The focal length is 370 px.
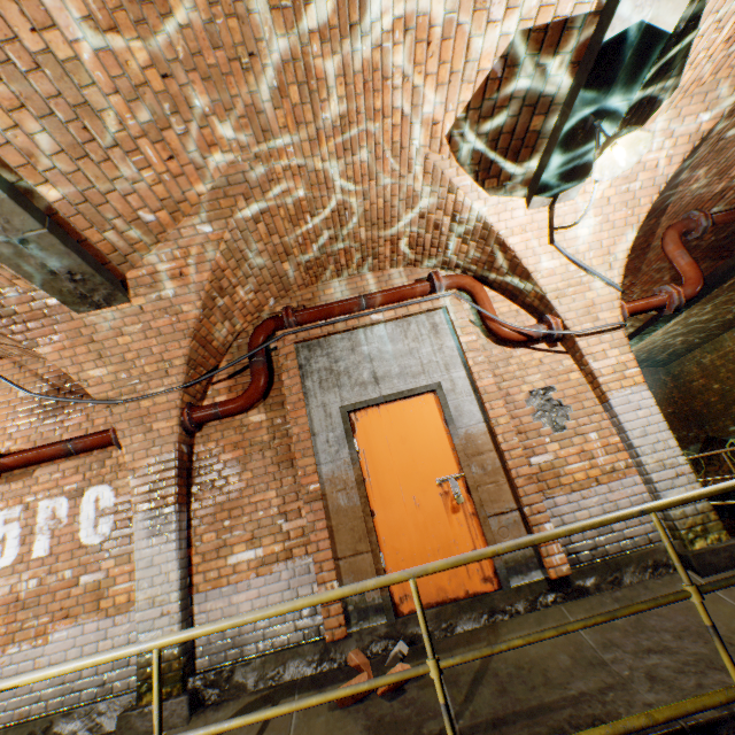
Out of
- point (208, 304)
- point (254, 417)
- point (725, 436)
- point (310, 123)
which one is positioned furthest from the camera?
point (725, 436)

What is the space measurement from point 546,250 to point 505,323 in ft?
3.09

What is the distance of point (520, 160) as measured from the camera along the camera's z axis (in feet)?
12.1

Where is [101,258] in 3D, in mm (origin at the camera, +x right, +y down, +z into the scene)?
(-2545, -1039, 3518)

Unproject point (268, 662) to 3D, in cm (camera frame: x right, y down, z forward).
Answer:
(-93, 276, 345)

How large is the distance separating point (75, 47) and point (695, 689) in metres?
5.64

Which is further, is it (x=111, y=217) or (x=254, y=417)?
(x=254, y=417)

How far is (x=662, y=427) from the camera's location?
13.1 ft

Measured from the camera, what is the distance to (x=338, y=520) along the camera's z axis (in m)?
3.90

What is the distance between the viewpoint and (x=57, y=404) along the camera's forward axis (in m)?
4.68

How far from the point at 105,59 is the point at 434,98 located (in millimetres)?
2416

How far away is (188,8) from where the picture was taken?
2332 millimetres

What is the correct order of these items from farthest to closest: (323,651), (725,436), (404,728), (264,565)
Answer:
(725,436) > (264,565) > (323,651) > (404,728)

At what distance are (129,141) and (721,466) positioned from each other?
1739 cm

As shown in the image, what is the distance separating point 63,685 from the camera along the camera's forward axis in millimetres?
3541

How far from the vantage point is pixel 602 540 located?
149 inches

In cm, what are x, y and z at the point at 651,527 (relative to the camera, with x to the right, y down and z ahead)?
(294, 166, 380)

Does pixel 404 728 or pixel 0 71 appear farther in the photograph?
pixel 404 728

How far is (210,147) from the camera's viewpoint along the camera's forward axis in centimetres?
311

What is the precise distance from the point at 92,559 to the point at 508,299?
228 inches

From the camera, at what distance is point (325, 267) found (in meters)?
4.90

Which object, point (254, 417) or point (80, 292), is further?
point (254, 417)

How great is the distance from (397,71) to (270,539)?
4507 millimetres
